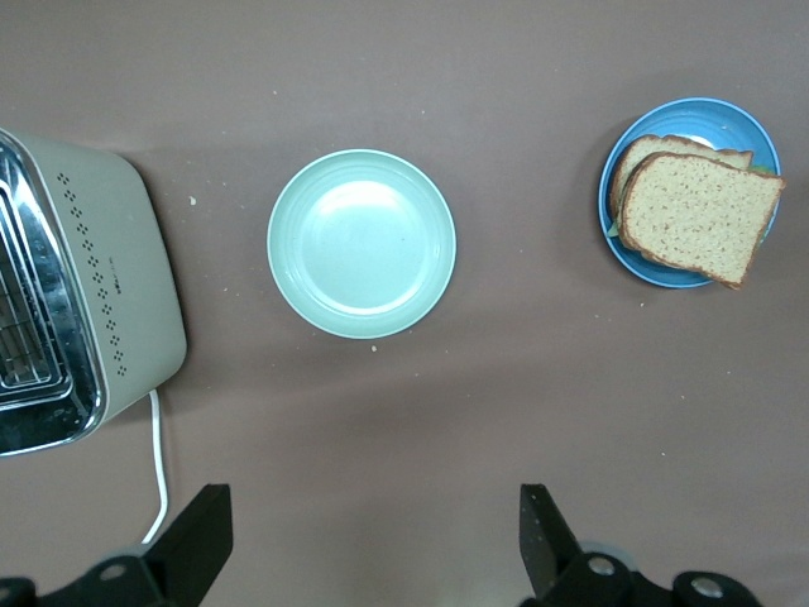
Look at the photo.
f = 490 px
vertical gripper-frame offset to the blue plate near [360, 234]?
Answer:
11.0 cm up
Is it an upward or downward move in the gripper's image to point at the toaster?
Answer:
Up
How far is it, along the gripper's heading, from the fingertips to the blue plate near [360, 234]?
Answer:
37.9 cm
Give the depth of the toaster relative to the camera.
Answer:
37.6 cm
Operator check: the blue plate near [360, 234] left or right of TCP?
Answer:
Left
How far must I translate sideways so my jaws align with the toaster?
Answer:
23.5 cm left
